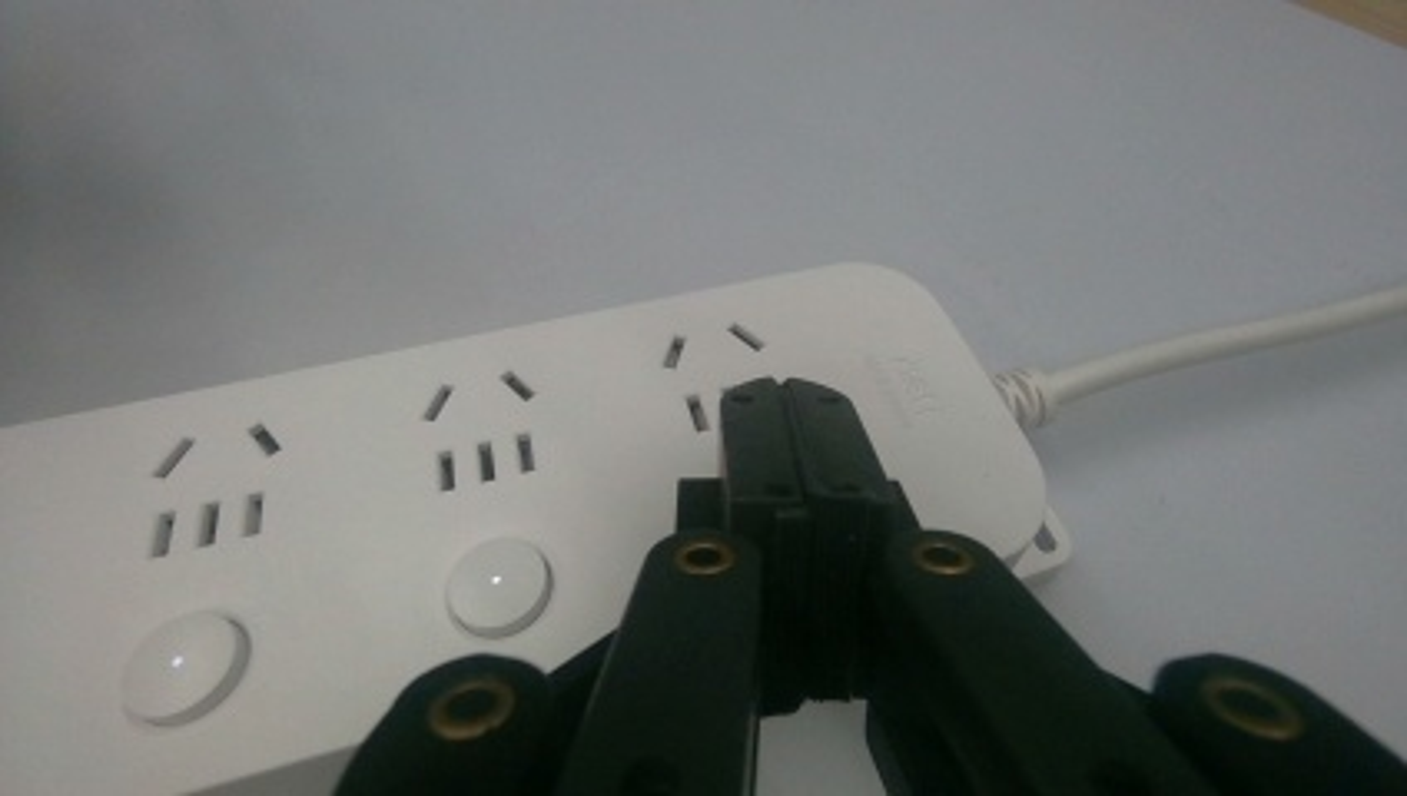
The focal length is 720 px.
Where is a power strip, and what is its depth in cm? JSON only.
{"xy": [296, 535], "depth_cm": 11.0}
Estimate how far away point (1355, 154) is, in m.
0.224
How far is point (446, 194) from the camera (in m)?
0.209
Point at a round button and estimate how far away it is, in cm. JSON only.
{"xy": [499, 578], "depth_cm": 10.4}
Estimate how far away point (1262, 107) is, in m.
0.240
